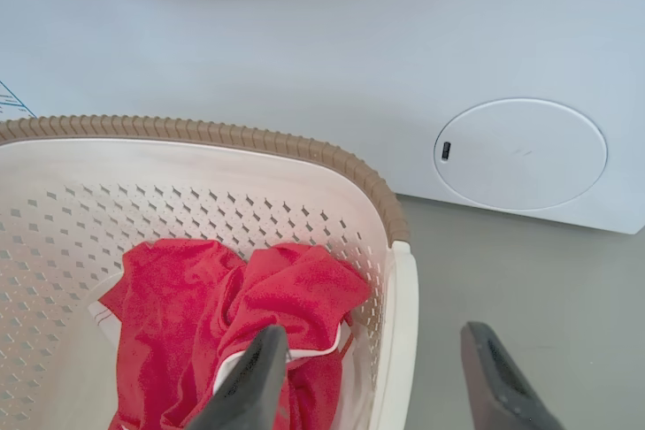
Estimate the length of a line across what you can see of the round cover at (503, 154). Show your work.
True span ~ 9.7 cm
Edges: (434, 154), (607, 154)
Span in the image = 607 - 434 = 173 px
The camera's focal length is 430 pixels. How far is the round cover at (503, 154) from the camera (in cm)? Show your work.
Distance = focal length * true span / span in the image = 430 * 9.7 / 173 = 24.1 cm
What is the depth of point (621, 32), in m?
0.172
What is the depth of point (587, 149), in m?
0.237
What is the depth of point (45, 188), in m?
0.231
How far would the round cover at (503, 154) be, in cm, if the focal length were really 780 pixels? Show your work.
Distance = focal length * true span / span in the image = 780 * 9.7 / 173 = 43.7 cm
